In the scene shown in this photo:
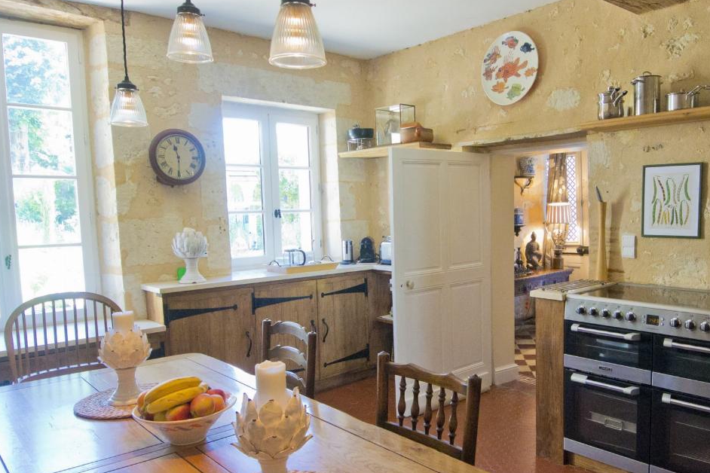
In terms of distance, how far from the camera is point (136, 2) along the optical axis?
12.4 ft

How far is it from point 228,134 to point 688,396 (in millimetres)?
3633

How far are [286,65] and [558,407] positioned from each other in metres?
2.23

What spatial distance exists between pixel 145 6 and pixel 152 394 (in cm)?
294

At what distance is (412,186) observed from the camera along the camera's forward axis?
375cm

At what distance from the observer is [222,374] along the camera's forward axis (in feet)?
7.66

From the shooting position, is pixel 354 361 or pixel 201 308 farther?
pixel 354 361

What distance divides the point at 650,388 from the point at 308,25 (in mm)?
2171

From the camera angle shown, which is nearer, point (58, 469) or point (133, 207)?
point (58, 469)

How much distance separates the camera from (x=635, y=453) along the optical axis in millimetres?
2553

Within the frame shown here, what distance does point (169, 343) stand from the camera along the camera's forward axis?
373 centimetres

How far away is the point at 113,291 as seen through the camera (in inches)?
157

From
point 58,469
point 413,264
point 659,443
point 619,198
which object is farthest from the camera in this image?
point 413,264

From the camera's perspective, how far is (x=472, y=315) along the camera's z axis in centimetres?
414

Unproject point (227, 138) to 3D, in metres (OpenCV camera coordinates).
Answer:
(-0.95, -0.74, 4.55)

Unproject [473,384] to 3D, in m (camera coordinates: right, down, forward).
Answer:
(0.33, 0.41, 1.49)

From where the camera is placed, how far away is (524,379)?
439 centimetres

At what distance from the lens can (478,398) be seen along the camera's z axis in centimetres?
144

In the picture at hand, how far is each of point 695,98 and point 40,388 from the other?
129 inches

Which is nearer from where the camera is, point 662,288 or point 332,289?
point 662,288

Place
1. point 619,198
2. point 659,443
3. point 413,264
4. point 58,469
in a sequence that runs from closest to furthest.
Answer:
1. point 58,469
2. point 659,443
3. point 619,198
4. point 413,264

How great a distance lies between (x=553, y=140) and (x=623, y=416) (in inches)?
73.6

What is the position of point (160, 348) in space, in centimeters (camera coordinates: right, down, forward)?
(-119, 70, 367)
